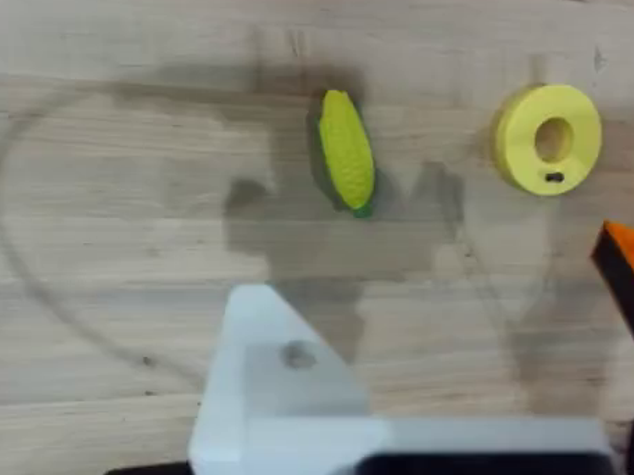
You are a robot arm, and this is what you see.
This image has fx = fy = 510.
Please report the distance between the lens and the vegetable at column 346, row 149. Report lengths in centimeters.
Roughly 36.2 centimeters from the viewpoint.
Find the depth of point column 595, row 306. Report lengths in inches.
I'd say 17.3 inches.
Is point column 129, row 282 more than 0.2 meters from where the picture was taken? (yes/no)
yes
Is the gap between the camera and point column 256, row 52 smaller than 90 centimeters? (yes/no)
yes
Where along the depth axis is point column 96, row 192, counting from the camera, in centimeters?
Approximately 36.4 centimeters.
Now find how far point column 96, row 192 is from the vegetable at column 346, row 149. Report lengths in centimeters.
Straight line: 17.6 centimeters.
